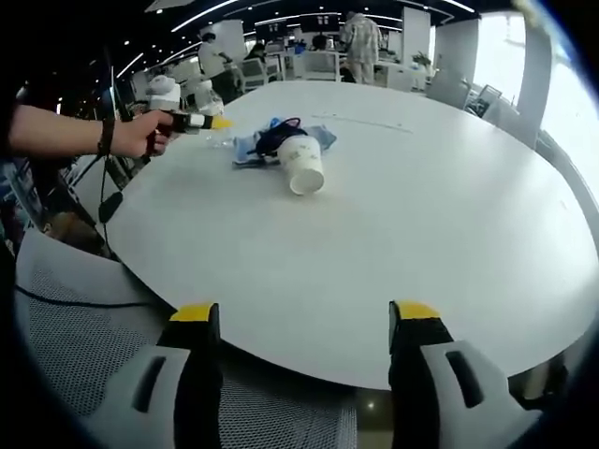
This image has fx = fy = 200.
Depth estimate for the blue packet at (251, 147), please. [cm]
~39.5 cm
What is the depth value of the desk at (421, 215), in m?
~0.262 m
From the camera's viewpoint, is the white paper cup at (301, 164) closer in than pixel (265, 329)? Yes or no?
no
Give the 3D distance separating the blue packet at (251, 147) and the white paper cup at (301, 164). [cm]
~18.2 cm
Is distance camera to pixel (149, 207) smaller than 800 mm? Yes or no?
yes
